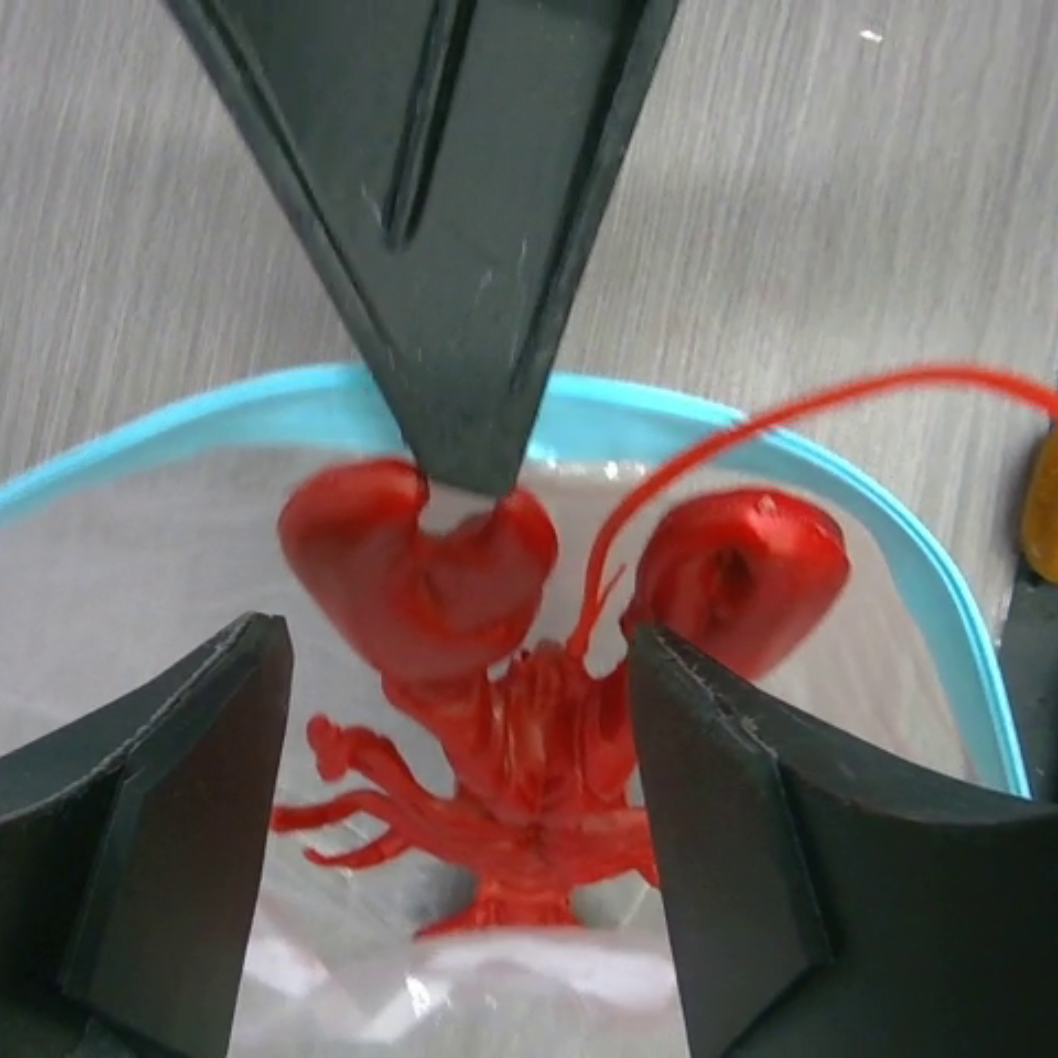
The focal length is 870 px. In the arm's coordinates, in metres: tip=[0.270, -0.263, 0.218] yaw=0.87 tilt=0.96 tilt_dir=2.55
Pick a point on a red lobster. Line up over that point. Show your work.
Red lobster: at (519, 706)
Going straight down, the gripper lands at: (459, 639)
Offset right in the image ≈ 0.005 m
Offset up in the image ≈ -0.018 m
Image right, in the arm's axes = (cos(yaw), sin(yaw)) = (cos(0.87), sin(0.87)) = (0.645, 0.764)
Image up, in the arm's axes = (-sin(yaw), cos(yaw)) = (-0.764, 0.645)
Move = offset right × image right + offset up × image up = 0.005 × (0.645, 0.764) + (-0.018) × (-0.764, 0.645) = (0.017, -0.008) m
Goal = tip + move = (0.270, -0.263) + (0.017, -0.008) = (0.287, -0.271) m
Distance to move = √(0.017² + (-0.008)²) = 0.019 m
Lined up to begin with (within 0.02 m)? 0.019 < 0.02, so yes
